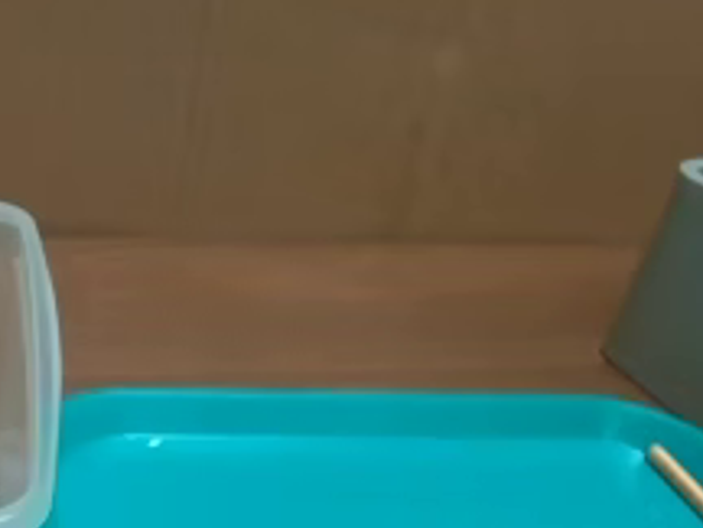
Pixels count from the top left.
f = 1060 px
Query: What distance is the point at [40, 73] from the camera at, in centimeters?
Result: The depth is 56.8 centimeters.
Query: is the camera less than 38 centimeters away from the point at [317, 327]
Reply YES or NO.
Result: NO.
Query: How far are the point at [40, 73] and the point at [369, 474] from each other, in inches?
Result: It comes to 11.4 inches.
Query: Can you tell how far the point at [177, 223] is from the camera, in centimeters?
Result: Maybe 63.1 centimeters.
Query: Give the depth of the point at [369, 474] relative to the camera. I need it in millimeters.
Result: That's 434 millimeters.
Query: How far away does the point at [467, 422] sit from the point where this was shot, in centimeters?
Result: 47.5 centimeters or so.
